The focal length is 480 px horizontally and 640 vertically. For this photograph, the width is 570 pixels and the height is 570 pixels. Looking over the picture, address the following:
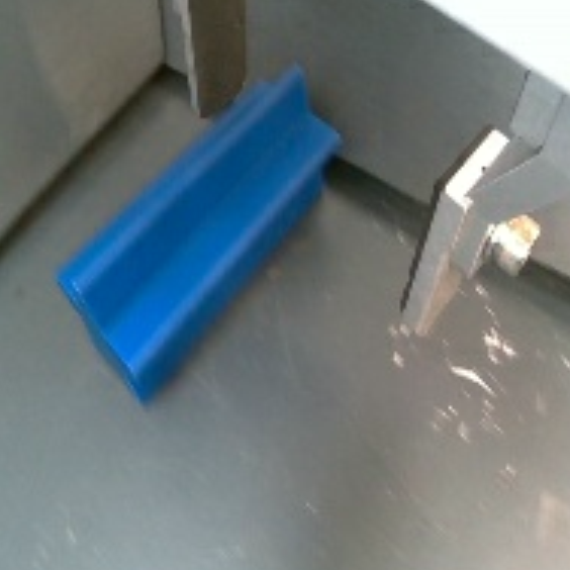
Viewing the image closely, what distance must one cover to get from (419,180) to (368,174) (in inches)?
1.09

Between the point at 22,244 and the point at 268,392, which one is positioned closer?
the point at 268,392

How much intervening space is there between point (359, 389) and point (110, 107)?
147 mm

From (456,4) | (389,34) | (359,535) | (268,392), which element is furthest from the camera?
(389,34)

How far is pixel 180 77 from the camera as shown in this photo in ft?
0.80

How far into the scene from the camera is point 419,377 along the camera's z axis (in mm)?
165

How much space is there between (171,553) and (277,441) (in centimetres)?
4.1

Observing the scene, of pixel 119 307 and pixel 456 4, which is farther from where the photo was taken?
pixel 119 307

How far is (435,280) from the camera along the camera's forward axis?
12.2 cm

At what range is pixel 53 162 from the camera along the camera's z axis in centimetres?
19.9

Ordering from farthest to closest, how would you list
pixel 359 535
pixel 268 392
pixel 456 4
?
pixel 268 392 → pixel 359 535 → pixel 456 4

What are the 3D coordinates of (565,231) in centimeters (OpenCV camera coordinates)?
(9.9, -1.4, 16.8)

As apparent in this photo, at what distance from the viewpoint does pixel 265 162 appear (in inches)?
6.84

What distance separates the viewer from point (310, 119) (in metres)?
0.18

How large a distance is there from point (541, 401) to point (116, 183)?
18.1 centimetres

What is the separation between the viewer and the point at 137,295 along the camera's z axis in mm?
148

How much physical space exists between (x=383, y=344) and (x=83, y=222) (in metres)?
0.13

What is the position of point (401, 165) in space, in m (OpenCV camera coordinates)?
(0.047, -0.036, 0.190)

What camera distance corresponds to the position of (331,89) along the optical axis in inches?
7.88

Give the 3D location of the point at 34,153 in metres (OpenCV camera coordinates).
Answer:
(-0.104, -0.041, 0.195)

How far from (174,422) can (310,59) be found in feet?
0.41

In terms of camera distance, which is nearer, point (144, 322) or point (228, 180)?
point (144, 322)

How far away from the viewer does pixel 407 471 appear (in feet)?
0.49
